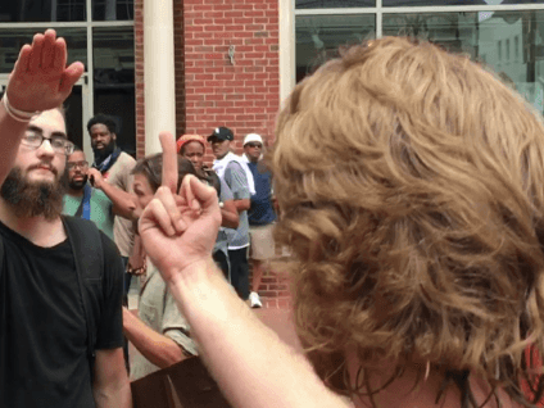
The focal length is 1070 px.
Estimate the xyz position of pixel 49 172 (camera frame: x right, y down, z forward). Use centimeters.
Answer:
(-65, -9, 308)

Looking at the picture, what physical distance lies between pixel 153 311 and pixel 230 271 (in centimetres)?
592

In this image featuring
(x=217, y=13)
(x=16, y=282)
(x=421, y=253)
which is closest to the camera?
(x=421, y=253)

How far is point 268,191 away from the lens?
408 inches

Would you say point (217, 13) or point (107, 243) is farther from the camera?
point (217, 13)

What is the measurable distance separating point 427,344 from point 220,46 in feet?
32.1

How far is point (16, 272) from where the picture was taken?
2.90 m

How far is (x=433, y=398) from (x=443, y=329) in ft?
0.41

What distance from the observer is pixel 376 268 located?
141cm

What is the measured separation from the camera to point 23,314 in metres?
2.87

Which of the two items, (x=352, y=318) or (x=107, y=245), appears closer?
(x=352, y=318)

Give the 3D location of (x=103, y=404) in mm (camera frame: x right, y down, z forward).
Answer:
(-500, 596, 3150)

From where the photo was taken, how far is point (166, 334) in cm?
371

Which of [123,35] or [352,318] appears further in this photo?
[123,35]

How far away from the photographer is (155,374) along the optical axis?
115 inches

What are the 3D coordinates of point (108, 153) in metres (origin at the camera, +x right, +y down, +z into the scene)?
(-1.37, -0.43, 8.92)

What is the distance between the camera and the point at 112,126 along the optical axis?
29.5ft

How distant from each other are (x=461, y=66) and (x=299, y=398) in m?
0.51

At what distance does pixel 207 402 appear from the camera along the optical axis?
271cm

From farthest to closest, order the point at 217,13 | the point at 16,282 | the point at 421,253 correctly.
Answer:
the point at 217,13, the point at 16,282, the point at 421,253

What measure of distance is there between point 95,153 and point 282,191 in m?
7.67

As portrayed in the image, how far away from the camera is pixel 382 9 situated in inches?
461

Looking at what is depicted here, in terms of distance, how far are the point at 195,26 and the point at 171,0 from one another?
1.21 feet
